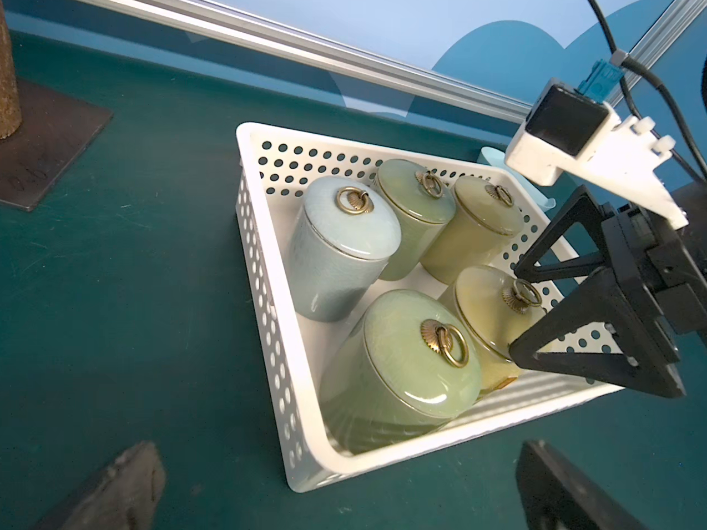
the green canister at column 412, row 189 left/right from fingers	Right by 59 mm
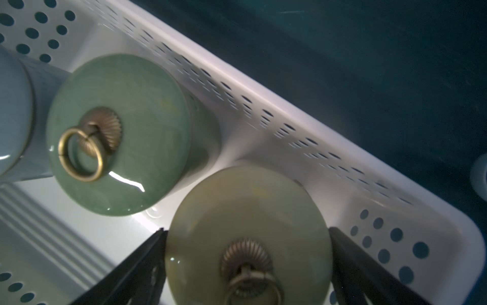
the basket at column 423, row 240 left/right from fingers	Right by 99 mm
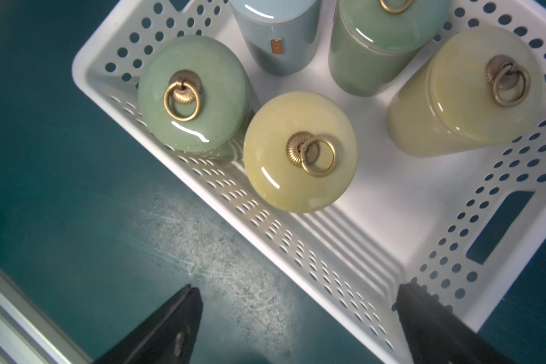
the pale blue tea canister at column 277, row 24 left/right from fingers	Left by 15 mm
